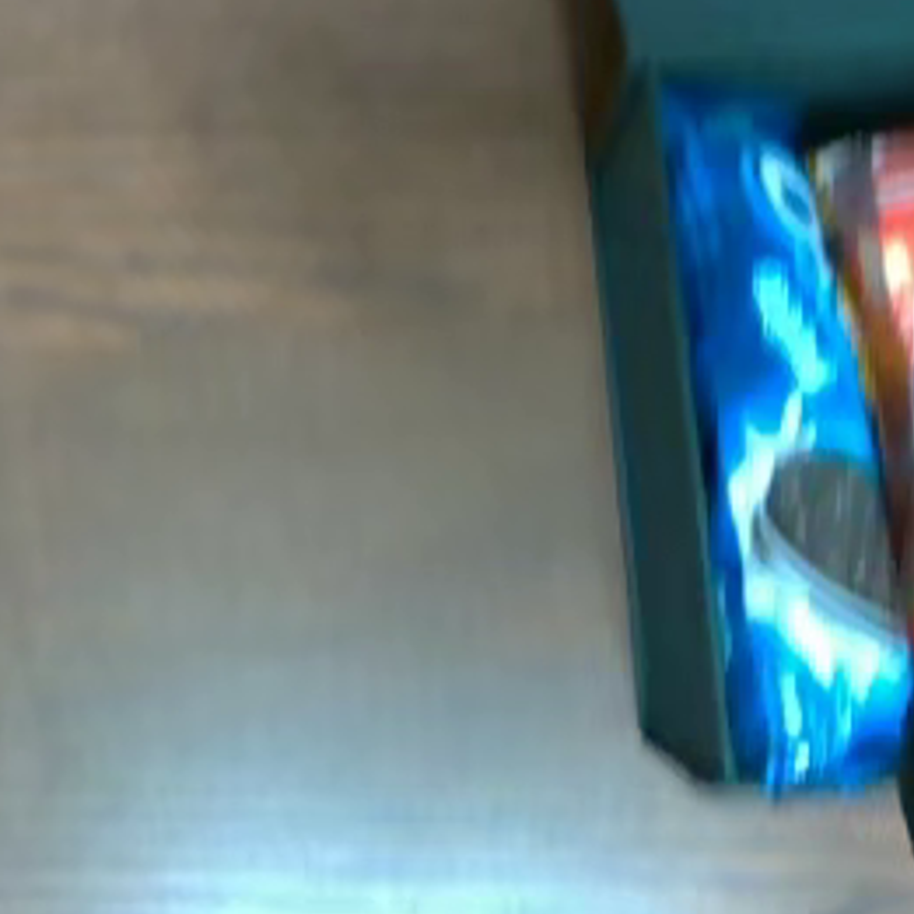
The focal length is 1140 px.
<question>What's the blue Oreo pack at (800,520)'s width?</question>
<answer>Measured across, the blue Oreo pack at (800,520) comes to 3.7 cm.</answer>
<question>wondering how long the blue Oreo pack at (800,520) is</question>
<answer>The actual length of the blue Oreo pack at (800,520) is close to 16.4 cm.</answer>
